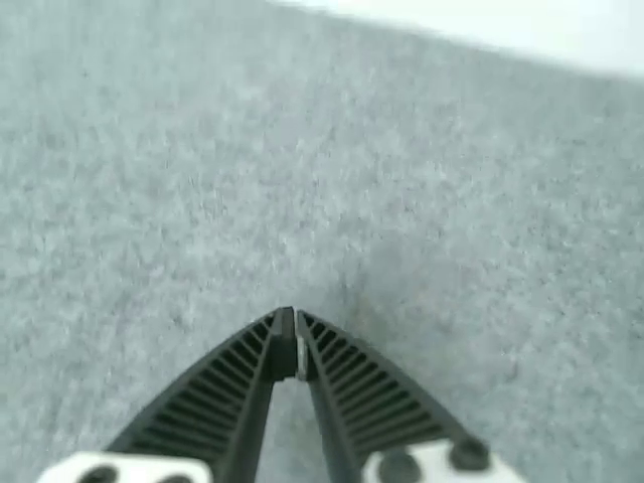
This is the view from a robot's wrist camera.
From where this photo was taken, how far away is pixel (605, 82)? -> approx. 0.445 m
Which is the closer of the two, pixel (445, 72) or pixel (18, 102)? -> pixel (18, 102)
Estimate how far from the lens pixel (480, 226) is. -> approx. 0.340 m
